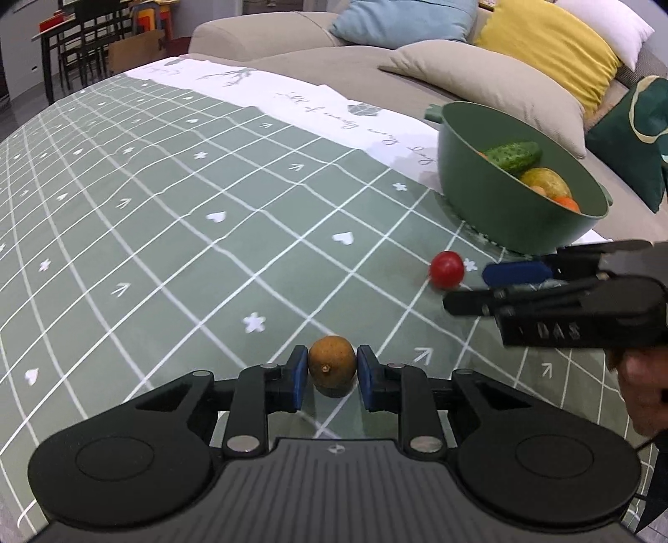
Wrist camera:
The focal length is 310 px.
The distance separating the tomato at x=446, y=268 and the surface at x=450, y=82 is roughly 47cm.
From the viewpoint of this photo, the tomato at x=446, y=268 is 21cm away.
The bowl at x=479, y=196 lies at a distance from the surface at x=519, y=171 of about 13cm.
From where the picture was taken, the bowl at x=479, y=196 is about 22cm away.
